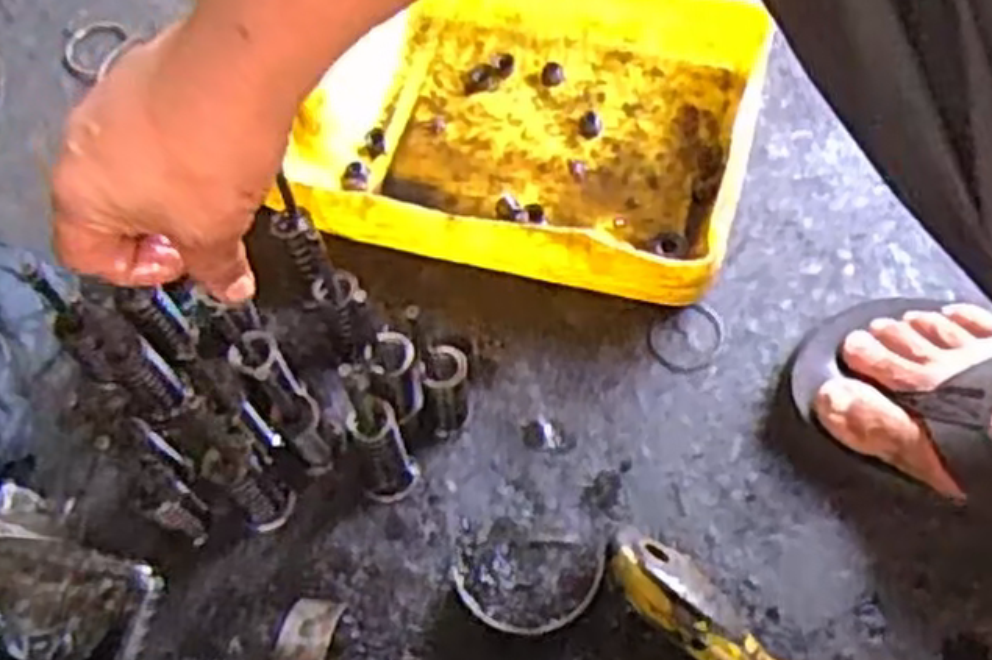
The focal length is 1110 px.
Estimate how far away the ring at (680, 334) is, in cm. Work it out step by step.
Edges: (646, 338), (725, 338)
True size ≈ 4.2 cm
Apparent size = 725 - 646 = 79 px
Depth = focal length · true size / apparent size = 1110 · 4.2 / 79 = 59.0 cm
